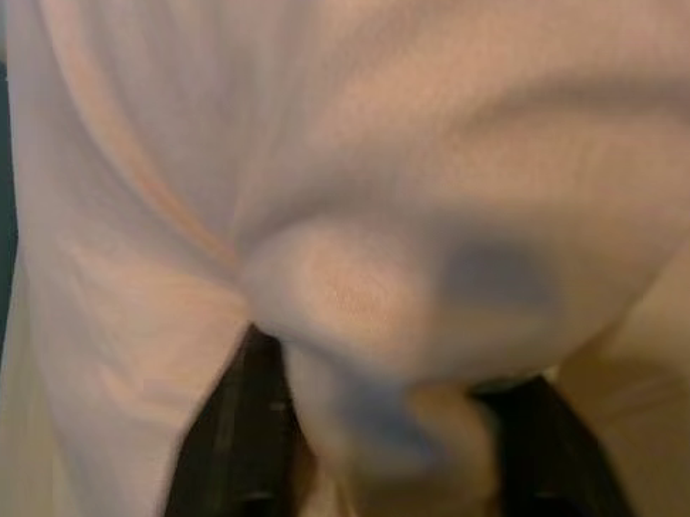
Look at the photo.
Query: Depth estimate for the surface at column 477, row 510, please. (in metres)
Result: 0.073 metres
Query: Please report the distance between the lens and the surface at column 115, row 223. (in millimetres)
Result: 121 millimetres
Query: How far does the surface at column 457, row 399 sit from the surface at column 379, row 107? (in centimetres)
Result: 3.5 centimetres
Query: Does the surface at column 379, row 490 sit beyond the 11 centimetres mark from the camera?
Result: no
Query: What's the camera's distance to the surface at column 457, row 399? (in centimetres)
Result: 6.9 centimetres
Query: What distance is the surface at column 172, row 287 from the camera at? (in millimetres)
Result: 118 millimetres
